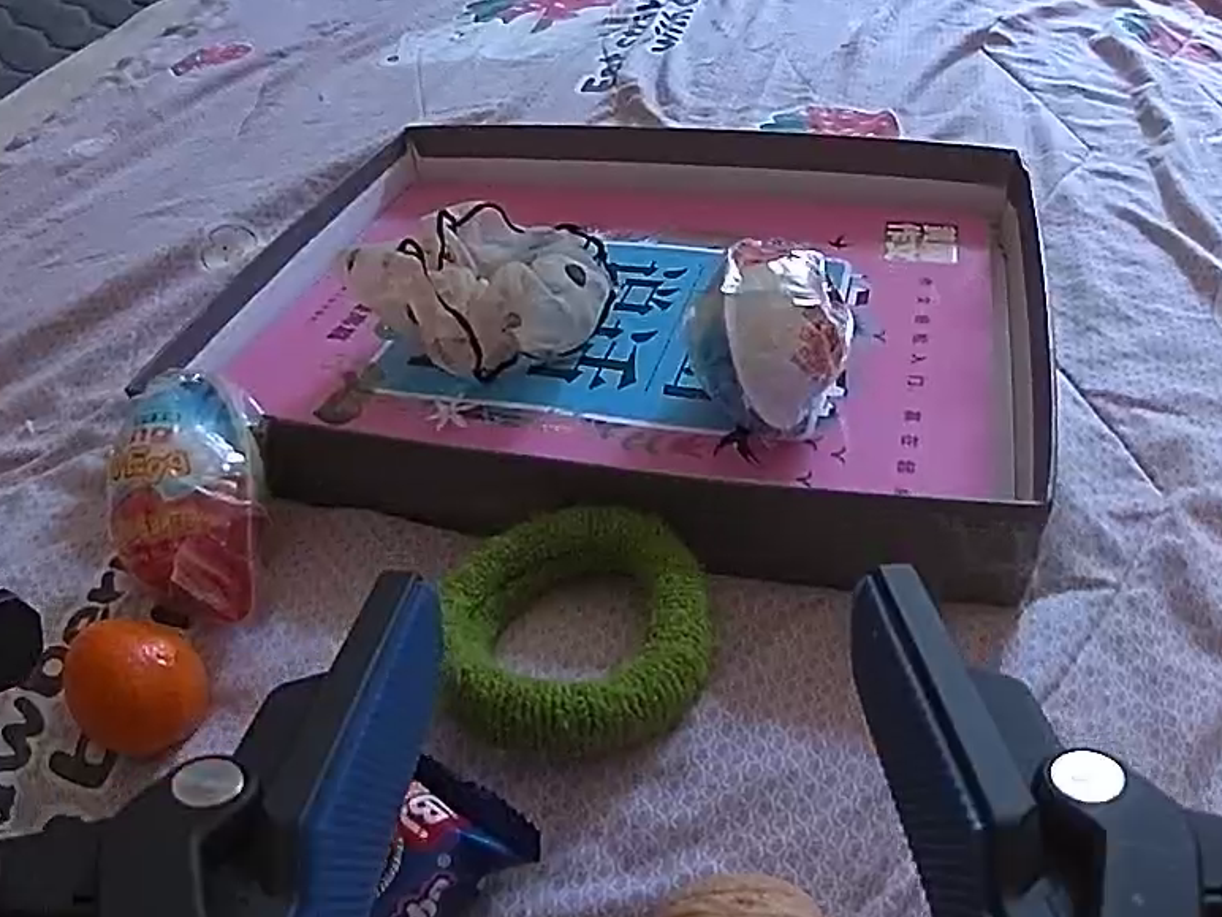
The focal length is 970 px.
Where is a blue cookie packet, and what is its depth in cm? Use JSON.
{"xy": [412, 898], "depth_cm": 16.8}
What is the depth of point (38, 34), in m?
0.806
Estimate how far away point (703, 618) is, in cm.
23.3
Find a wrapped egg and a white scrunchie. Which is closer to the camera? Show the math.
Wrapped egg: pixel (787, 336), depth ≈ 28.4 cm
White scrunchie: pixel (491, 289), depth ≈ 31.7 cm
Compare the depths: 28.4 < 31.7
Answer: wrapped egg
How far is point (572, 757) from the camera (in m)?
0.216
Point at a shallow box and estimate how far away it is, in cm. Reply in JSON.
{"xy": [665, 510], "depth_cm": 26.0}
